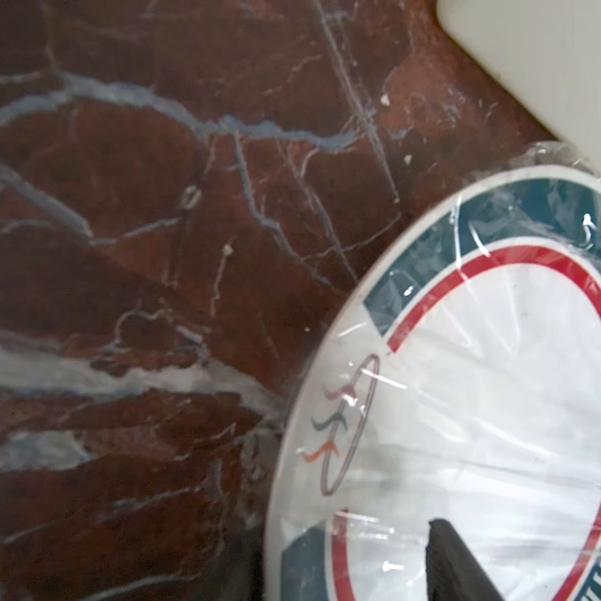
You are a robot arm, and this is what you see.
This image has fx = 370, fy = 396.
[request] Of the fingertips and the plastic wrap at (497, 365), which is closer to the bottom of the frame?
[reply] the fingertips
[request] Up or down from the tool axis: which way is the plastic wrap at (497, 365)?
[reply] up
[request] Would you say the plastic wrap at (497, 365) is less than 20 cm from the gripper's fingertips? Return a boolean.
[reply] true
